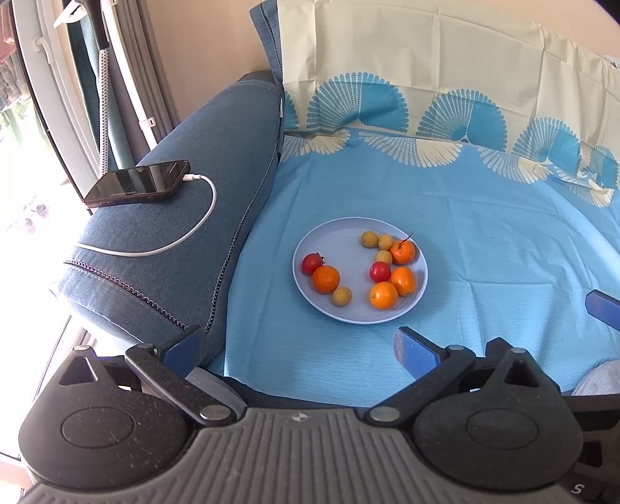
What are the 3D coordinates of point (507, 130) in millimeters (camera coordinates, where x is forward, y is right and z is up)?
(587, 564, 357)

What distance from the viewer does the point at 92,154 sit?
81.0 cm

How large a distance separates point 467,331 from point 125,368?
1.317 ft

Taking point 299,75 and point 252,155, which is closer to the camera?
point 252,155

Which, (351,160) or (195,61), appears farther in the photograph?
(195,61)

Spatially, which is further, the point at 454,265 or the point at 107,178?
the point at 454,265

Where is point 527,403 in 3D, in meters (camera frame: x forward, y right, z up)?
(0.051, 0.059, -0.038)

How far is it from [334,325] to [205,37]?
96.3 centimetres

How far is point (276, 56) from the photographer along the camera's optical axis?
62.2 centimetres

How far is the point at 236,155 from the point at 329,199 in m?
0.194

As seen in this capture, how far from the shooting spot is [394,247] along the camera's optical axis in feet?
1.389

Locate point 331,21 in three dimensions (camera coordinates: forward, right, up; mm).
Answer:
(519, 69, 577)

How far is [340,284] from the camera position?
412 mm

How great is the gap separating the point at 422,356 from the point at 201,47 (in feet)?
3.481

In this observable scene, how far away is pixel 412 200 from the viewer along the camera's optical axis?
535mm

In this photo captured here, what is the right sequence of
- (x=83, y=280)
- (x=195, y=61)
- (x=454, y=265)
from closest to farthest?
(x=83, y=280), (x=454, y=265), (x=195, y=61)

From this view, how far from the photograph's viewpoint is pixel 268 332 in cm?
36.8

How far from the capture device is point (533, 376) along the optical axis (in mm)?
65

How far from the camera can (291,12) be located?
0.522 meters

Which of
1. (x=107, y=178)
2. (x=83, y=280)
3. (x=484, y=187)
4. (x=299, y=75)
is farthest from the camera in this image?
(x=299, y=75)

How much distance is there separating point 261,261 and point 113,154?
2.211 ft

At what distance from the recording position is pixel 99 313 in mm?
230

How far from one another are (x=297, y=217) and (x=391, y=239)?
0.171 m
